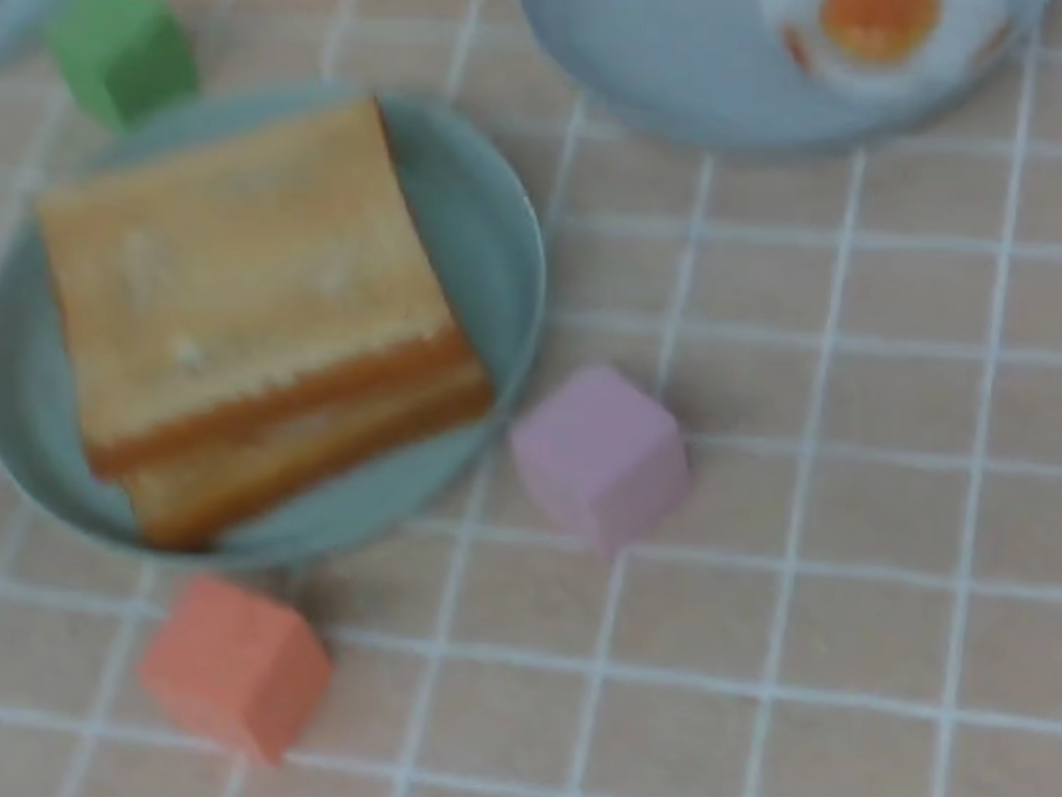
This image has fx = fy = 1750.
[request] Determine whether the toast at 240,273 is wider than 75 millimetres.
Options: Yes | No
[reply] Yes
